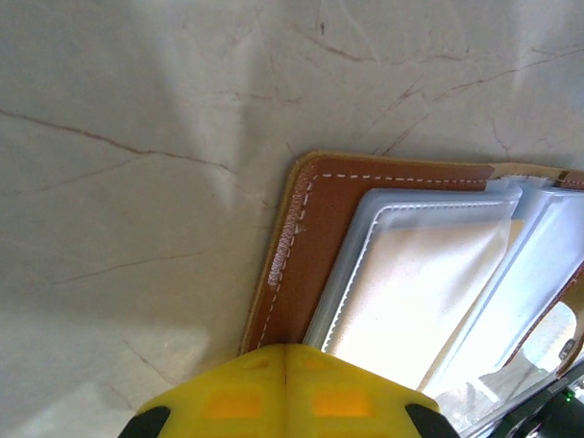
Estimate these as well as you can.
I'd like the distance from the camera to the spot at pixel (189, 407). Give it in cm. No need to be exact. 6 cm.
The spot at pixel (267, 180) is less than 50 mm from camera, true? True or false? False.
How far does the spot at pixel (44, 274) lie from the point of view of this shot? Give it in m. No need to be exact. 0.05 m.
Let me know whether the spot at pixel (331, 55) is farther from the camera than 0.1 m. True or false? False.
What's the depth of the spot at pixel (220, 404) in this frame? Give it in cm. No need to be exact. 7 cm.
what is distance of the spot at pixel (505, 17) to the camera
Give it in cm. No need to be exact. 8 cm.
